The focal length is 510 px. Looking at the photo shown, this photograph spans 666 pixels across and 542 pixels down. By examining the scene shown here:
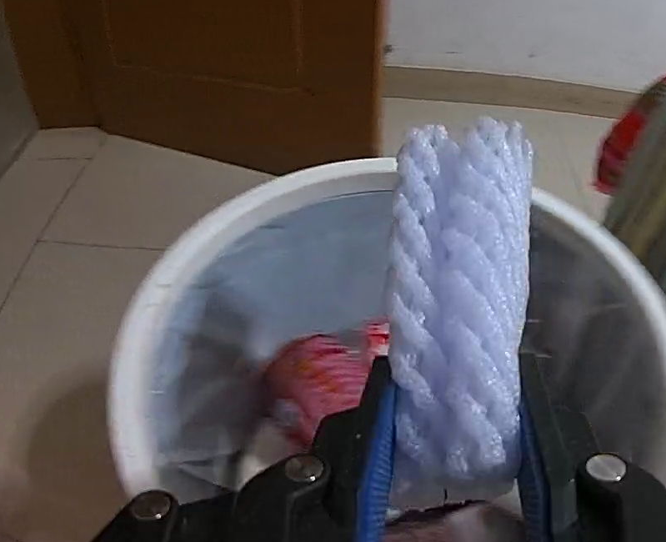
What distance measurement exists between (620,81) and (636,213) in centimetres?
99.0

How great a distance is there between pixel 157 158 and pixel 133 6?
1.180 feet

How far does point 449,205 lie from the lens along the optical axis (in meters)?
0.13

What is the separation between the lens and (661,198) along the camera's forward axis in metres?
0.35

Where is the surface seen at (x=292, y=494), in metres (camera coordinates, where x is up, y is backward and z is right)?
(-0.036, -0.078, -0.008)

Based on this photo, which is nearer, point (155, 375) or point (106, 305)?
point (155, 375)

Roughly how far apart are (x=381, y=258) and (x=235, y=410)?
0.392 ft

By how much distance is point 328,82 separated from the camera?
2.795ft

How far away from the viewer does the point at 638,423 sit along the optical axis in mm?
182

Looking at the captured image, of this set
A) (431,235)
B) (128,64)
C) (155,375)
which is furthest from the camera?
(128,64)

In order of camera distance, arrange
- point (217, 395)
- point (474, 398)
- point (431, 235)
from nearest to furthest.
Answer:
point (474, 398), point (431, 235), point (217, 395)

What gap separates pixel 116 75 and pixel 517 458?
4.008 feet

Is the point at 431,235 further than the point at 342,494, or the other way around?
the point at 431,235

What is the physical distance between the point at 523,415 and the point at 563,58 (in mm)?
1309

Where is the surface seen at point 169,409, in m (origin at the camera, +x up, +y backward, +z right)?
(-0.062, -0.220, -0.076)

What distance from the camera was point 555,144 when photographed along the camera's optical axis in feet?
3.69

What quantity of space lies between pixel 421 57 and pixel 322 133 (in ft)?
1.52

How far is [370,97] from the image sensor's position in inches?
33.01

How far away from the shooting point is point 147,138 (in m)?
1.18

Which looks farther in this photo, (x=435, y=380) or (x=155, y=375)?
(x=155, y=375)

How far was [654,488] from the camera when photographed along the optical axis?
0.07 meters

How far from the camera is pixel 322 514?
0.254ft

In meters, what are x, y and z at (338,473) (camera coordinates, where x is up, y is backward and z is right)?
(-0.035, -0.086, 0.000)
